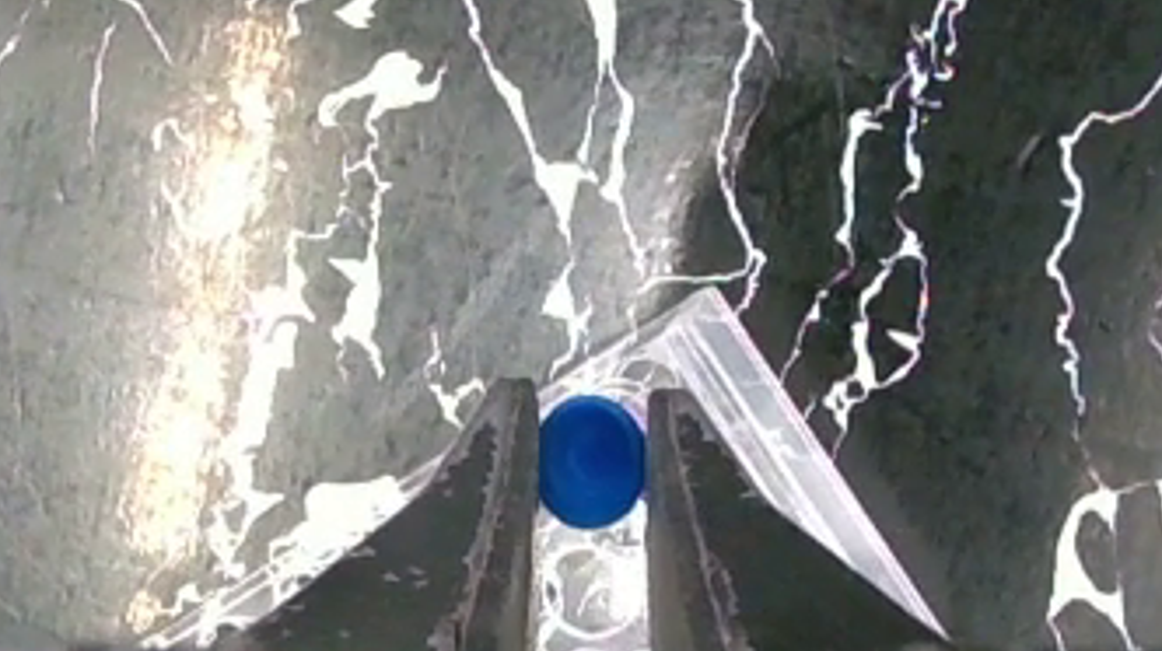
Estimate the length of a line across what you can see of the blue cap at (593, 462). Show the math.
Real span ≈ 1.4 cm
Edge pixels: (593, 397), (593, 526)
Apparent span = 526 - 397 = 129 px
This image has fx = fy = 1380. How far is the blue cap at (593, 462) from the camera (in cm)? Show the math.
Distance = focal length × real span / apparent span = 1380 × 1.4 / 129 = 15.0 cm
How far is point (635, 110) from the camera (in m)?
0.232
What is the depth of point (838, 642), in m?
0.080
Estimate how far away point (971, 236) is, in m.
0.224
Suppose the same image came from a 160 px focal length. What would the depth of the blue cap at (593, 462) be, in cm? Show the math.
Distance = focal length × real span / apparent span = 160 × 1.4 / 129 = 1.7 cm
